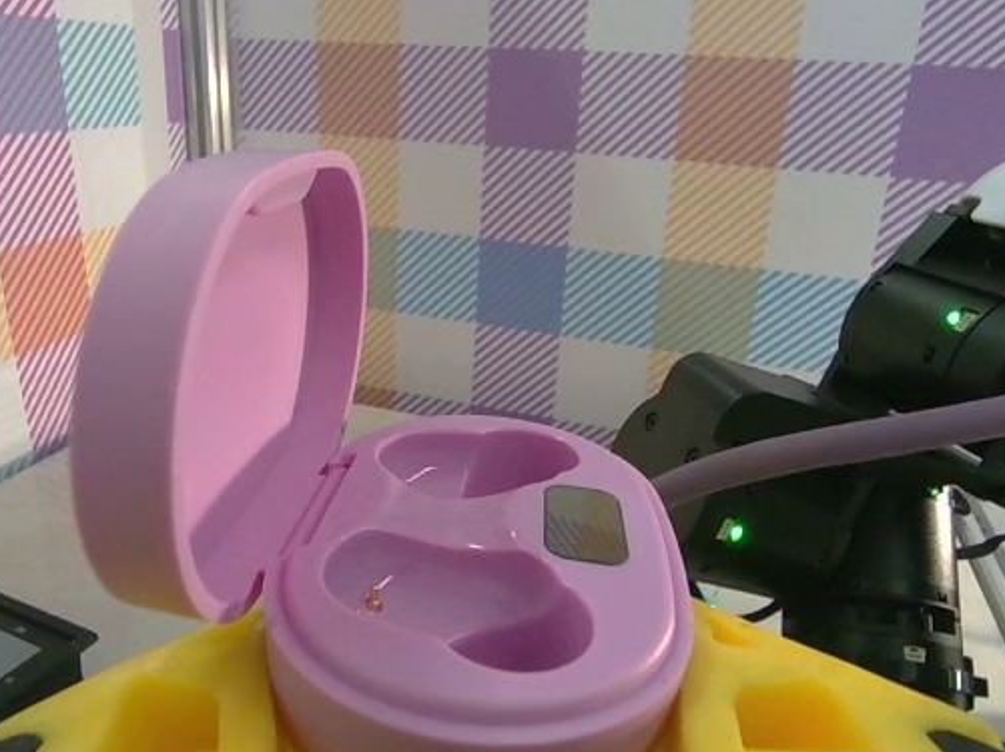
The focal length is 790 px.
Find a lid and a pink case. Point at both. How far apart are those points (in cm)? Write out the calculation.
Lid: at (215, 382), depth ≈ 8.1 cm
Pink case: at (470, 640), depth ≈ 6.6 cm
Gap in the image plane ≈ 3.4 cm
Depth gap = 8.1 − 6.6 = 1.5 cm
Distance = √(gap in the image plane² + depth gap²) = √(3.4² + 1.5²) = 3.7 cm
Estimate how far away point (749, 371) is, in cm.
25.2
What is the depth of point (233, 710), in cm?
6.4
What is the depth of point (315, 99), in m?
0.787
